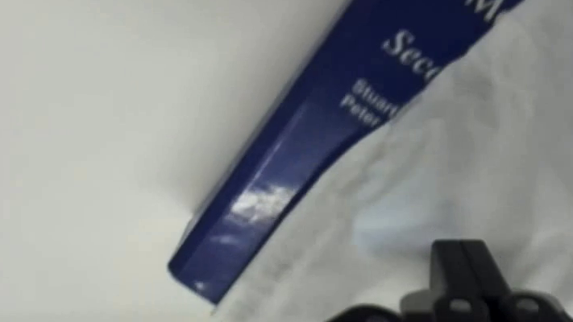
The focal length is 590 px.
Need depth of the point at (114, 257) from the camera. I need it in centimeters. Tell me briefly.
Measured from the camera, the point at (114, 257) is 25.7 centimeters away.
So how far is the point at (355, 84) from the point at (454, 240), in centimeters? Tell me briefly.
The distance separating the point at (355, 84) and the point at (454, 240) is roughly 5.6 centimeters.
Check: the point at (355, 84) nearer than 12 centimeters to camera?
No
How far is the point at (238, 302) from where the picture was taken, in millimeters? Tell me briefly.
In this image, the depth of the point at (238, 302) is roughly 208 millimeters.
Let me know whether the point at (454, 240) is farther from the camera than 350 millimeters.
No
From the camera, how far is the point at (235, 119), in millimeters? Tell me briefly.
The distance between the lens and the point at (235, 119) is 225 millimeters.
